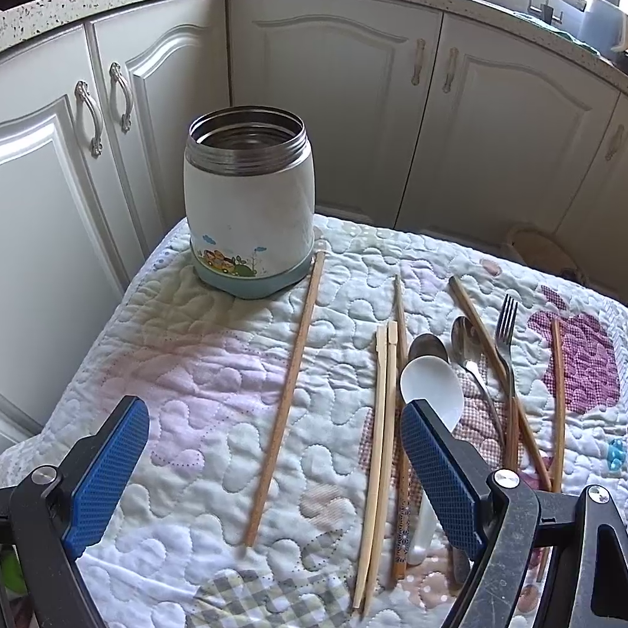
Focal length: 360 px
### Which side of the fork near column 509, row 310 is the midpoint between the jar near column 247, row 158 and the fork near column 509, row 310, left or right?
Left

### Which has fewer pixel columns between it and the image's left edge: the fork near column 509, row 310 or the brown chopstick near column 260, row 497?
The brown chopstick

